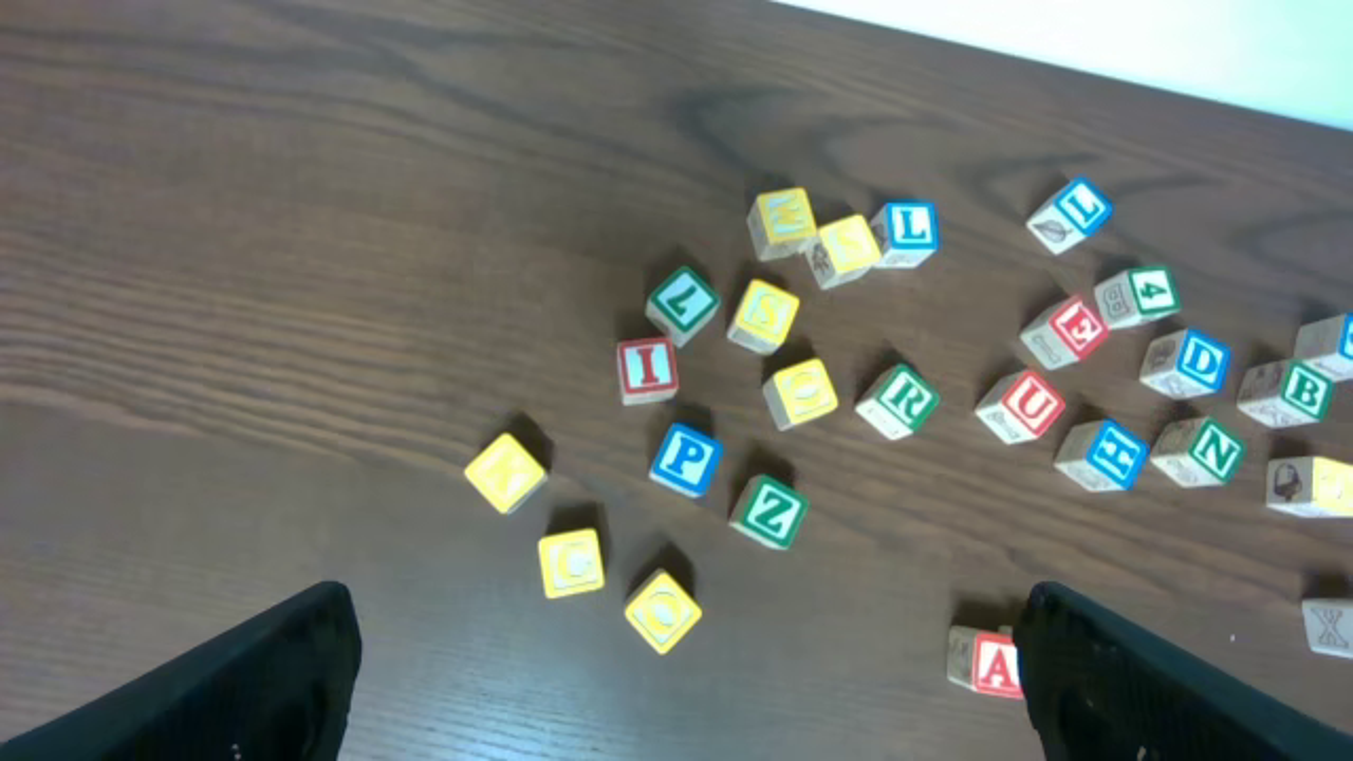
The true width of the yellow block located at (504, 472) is 0.032 meters.
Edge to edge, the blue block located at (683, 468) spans 0.031 meters.
